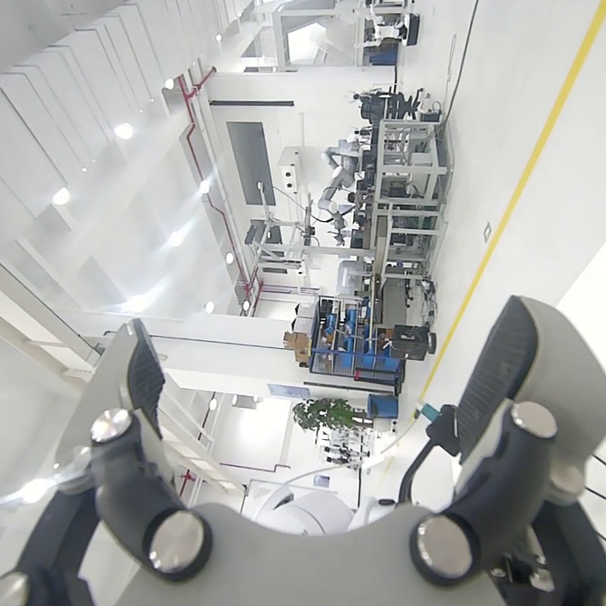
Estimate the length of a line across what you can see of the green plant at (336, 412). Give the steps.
Actual size ≈ 123.1 cm
Endpoints: (293, 415), (363, 411)
Apparent size = sqrt((363 - 293)^2 + (415 - 411)^2) = 70 px
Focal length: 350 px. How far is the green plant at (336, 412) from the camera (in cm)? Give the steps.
Distance from the camera = focal length * actual size / apparent size = 350 * 123.1 / 70 = 615.5 cm
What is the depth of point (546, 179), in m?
1.89
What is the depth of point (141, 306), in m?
6.37
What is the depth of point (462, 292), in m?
3.17
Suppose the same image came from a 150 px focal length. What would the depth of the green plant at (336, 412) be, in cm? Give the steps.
Distance from the camera = focal length * actual size / apparent size = 150 * 123.1 / 70 = 263.8 cm
